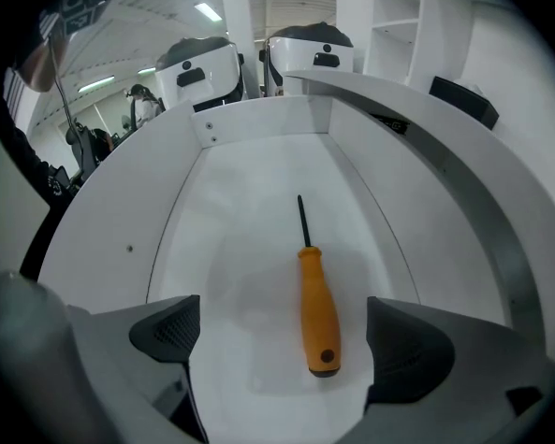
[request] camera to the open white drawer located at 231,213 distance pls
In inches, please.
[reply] Approx. 6.5 in
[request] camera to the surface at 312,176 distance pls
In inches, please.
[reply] Approx. 7.5 in
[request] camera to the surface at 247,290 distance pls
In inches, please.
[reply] Approx. 4.5 in
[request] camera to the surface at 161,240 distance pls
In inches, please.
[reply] Approx. 6.0 in
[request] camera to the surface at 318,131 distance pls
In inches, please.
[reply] Approx. 10.7 in
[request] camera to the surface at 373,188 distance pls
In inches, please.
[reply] Approx. 6.3 in
